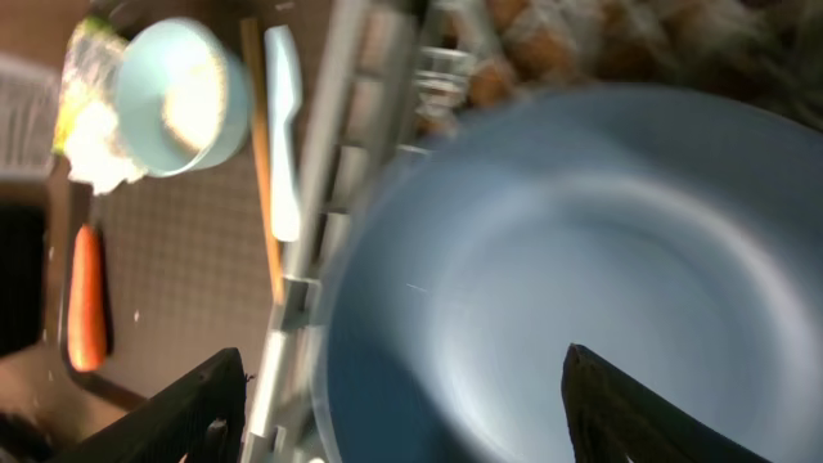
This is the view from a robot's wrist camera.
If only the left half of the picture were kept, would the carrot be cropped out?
no
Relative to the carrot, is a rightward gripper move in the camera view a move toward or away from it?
away from
